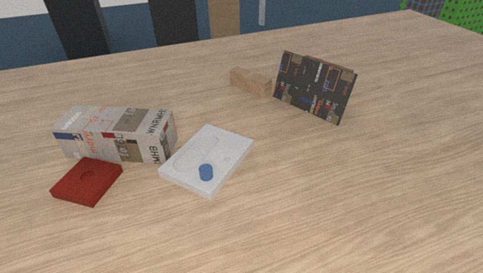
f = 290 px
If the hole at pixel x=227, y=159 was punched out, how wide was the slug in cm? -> 1.0 cm.
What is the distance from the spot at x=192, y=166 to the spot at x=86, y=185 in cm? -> 15.3 cm.
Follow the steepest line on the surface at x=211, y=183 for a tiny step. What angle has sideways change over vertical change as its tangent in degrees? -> 89 deg.
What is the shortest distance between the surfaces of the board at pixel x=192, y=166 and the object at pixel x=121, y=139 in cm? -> 0.7 cm.
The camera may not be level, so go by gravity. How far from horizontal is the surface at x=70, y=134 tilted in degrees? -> 90 deg.
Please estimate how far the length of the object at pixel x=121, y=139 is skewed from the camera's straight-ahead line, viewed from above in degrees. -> 83 deg.
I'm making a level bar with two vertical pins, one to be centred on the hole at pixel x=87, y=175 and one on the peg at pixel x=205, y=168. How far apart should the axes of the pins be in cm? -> 17.9 cm.
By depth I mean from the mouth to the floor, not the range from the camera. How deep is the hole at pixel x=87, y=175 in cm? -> 0.4 cm.
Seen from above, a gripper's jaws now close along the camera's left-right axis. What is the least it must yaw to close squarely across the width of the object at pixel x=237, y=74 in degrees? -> 49 deg.
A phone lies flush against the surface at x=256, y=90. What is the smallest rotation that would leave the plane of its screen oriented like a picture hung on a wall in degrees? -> 0 deg.
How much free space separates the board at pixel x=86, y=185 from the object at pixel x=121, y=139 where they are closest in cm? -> 0.9 cm.
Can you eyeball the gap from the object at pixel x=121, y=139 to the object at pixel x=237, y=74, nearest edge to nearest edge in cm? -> 20.5 cm.
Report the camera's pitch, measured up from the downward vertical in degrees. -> 50 deg.
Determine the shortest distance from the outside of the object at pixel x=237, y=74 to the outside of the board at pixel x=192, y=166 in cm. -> 14.8 cm.
